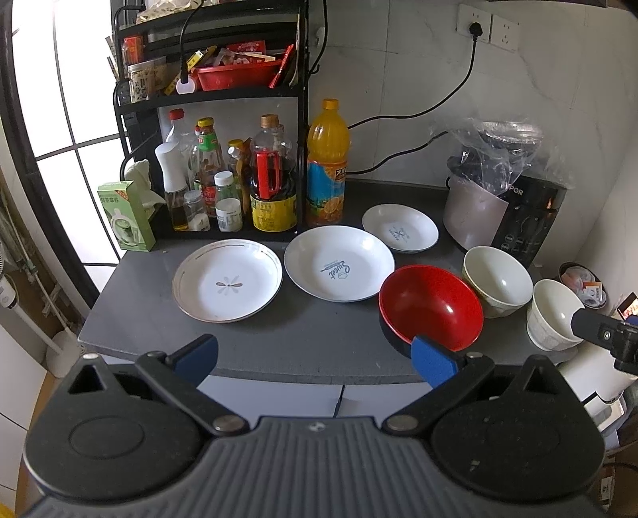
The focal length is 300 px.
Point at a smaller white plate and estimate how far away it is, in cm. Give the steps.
Pixel: (402, 227)
Edge pixels: (367, 210), (434, 244)
Span in pixels = sqrt((434 - 367)^2 + (244 - 210)^2) = 75 px
Real span: about 17.4 cm
Depth = focal length * real span / span in pixels = 300 * 17.4 / 75 = 69.6 cm
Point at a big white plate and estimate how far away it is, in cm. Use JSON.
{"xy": [227, 279], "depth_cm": 54.2}
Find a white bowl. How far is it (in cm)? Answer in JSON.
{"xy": [499, 279], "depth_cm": 52.6}
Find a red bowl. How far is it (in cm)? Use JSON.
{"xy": [422, 299], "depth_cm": 48.7}
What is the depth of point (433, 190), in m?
0.767
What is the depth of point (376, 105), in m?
0.620
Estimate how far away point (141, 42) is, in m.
0.463
